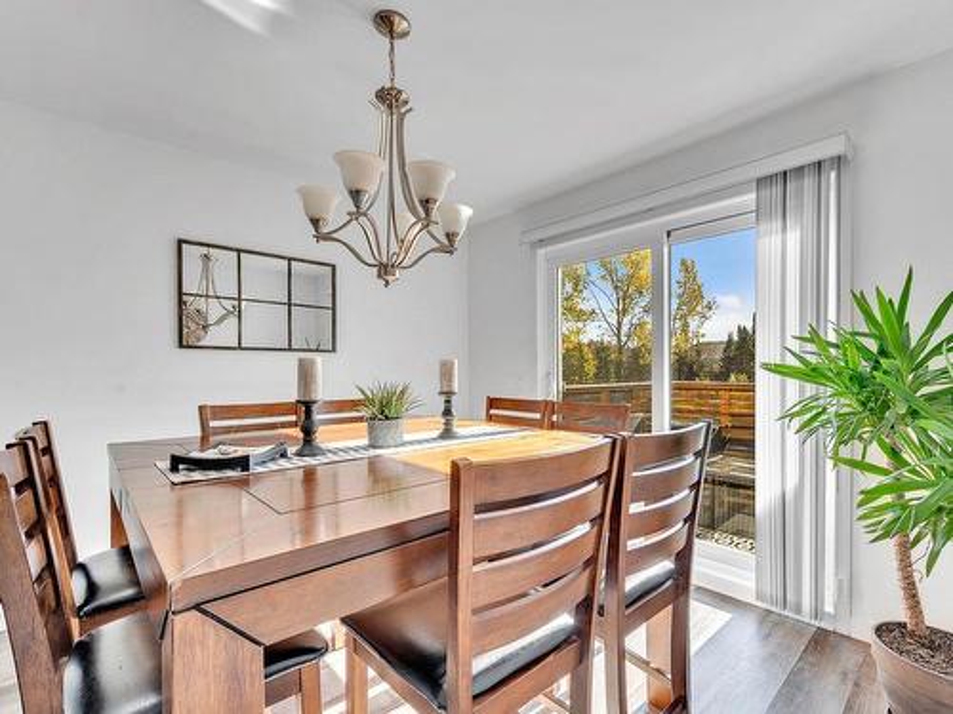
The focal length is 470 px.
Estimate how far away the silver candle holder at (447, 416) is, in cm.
197.9
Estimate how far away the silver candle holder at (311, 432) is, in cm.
154.7
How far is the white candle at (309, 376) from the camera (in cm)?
151.6
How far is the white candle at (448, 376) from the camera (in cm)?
204.7
